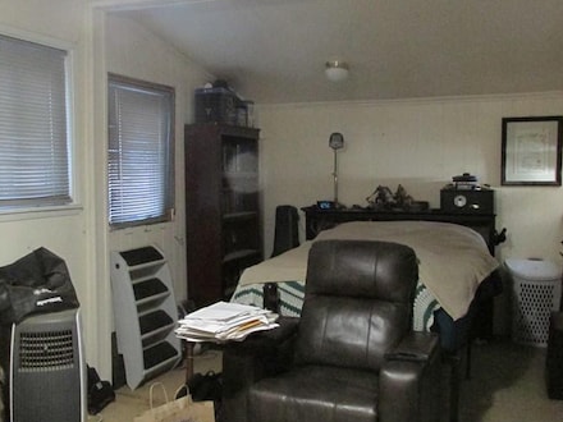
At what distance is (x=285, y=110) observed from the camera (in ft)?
18.6

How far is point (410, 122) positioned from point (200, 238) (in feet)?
7.22

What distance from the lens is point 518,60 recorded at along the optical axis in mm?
4328

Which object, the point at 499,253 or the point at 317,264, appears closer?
the point at 317,264

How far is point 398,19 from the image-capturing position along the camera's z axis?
380cm

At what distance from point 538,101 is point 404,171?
1.25 m

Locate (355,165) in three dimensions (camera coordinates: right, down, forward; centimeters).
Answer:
(70, -43, 550)

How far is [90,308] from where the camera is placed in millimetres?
3581

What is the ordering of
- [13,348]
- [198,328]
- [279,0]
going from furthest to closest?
[279,0] > [13,348] > [198,328]

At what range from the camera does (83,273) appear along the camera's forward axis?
11.6 ft

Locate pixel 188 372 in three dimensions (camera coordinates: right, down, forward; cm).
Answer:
(-40, 69, 246)

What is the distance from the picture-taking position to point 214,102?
4712 mm

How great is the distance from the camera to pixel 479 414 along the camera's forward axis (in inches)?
131

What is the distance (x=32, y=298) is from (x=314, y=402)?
1441mm

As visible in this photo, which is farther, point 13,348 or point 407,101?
point 407,101

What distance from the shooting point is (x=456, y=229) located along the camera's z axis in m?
4.27

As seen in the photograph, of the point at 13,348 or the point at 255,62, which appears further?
the point at 255,62

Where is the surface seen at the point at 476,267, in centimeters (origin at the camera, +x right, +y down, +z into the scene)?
(111, 32, 329)

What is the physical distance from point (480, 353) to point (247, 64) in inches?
116

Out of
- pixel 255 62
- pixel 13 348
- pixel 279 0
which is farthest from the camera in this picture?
pixel 255 62

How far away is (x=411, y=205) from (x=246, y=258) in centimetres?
154

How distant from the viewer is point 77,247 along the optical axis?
3.48 meters

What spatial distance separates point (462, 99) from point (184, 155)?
8.10 feet
